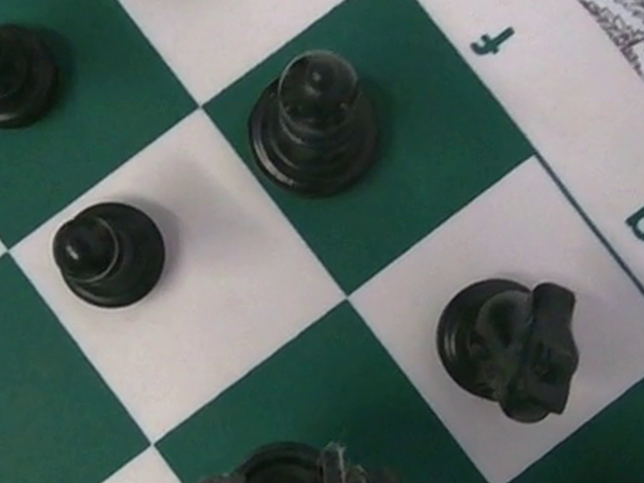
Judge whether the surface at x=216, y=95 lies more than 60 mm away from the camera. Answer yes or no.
yes
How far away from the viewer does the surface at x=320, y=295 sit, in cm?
12.0 cm
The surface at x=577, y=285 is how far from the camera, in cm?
12.1 cm
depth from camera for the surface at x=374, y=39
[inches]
4.8 in
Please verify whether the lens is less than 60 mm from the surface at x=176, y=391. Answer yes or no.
no
